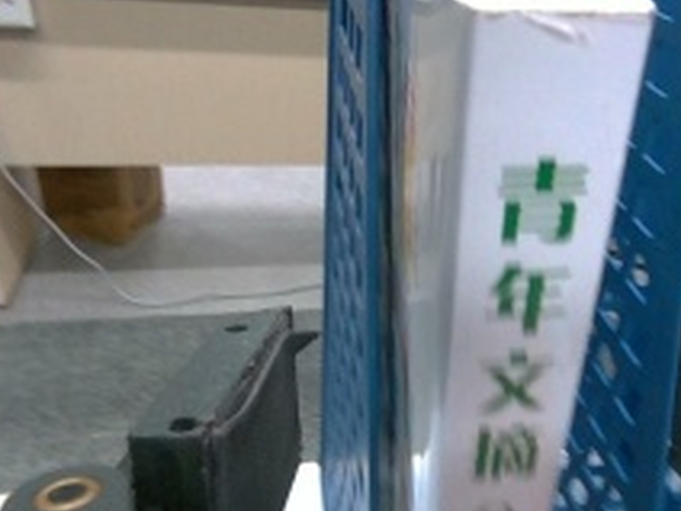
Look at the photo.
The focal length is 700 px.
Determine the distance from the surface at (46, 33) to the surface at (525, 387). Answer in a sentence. The direct distance between the surface at (46, 33) and the surface at (525, 387) works out to 1.43 m.
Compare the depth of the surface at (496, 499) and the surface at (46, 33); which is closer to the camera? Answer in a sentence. Between the surface at (496, 499) and the surface at (46, 33), the one closer to the camera is the surface at (496, 499).
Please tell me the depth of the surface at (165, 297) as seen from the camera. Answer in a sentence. Seen from the camera, the surface at (165, 297) lies at a depth of 1.67 m.
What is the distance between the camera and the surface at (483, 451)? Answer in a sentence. From where the picture was taken, the surface at (483, 451) is about 0.08 m away.
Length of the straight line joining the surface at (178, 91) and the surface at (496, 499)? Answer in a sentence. The distance from the surface at (178, 91) to the surface at (496, 499) is 1.41 m.
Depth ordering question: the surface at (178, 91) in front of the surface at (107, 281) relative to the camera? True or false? true
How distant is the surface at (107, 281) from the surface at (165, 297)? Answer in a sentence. The surface at (107, 281) lies at a distance from the surface at (165, 297) of about 0.16 m.
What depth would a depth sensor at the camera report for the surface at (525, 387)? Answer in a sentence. The distance between the lens and the surface at (525, 387) is 0.08 m.
